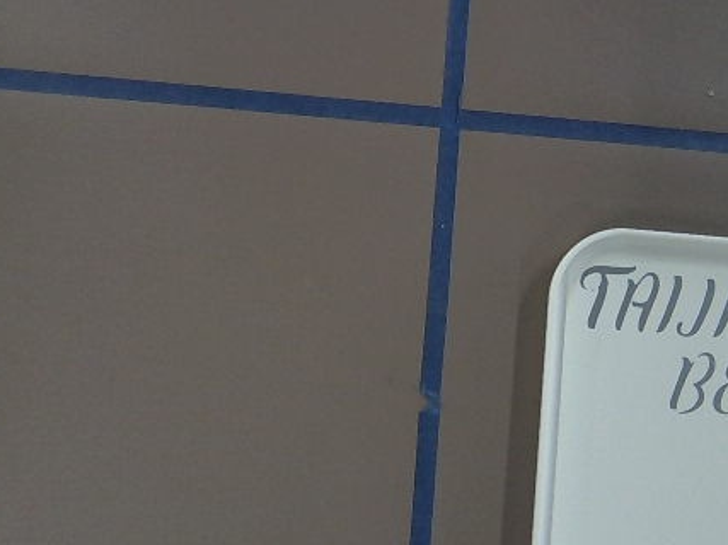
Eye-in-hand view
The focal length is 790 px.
**depth from camera for the surface at [398, 19]
Reply in plain English.**
The surface at [398, 19] appears at a camera distance of 15.0 in.

**If I'm looking through this camera, how far away is the surface at [452, 484]? Reply in plain English.**
The camera is separated from the surface at [452, 484] by 14.8 in.

**Camera distance of the surface at [101, 89]? Reply in plain English.**
In camera coordinates, the surface at [101, 89] has a depth of 14.8 in.

